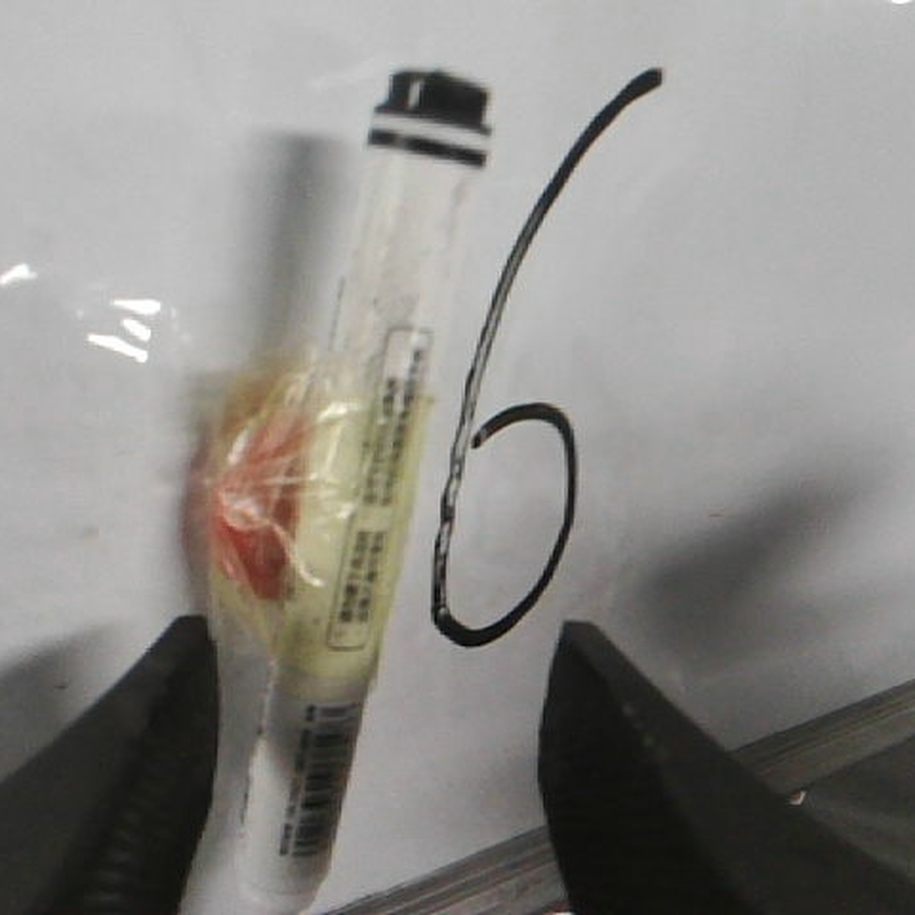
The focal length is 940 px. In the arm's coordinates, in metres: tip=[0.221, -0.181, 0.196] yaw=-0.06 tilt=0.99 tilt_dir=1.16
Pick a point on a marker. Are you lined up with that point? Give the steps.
Marker: pixel (361, 515)
Where the gripper would land if lowered straight down: (342, 707)
Offset right in the image ≈ -0.007 m (measured in the arm's xy plane; from this camera angle, the point appears right of the landing spot)
Offset up in the image ≈ 0.020 m
Image right, in the arm's axes = (cos(yaw), sin(yaw)) = (cos(-0.06), sin(-0.06)) = (0.998, -0.060)
Image up, in the arm's axes = (-sin(yaw), cos(yaw)) = (0.060, 0.998)
Move = offset right × image right + offset up × image up = -0.007 × (0.998, -0.060) + 0.020 × (0.060, 0.998) = (-0.006, 0.020) m
Goal = tip + move = (0.221, -0.181) + (-0.006, 0.020) = (0.215, -0.161) m
Distance to move = √((-0.006)² + 0.020²) = 0.021 m
Lined up (within 0.02 m)? 0.021 ≥ 0.02, so no
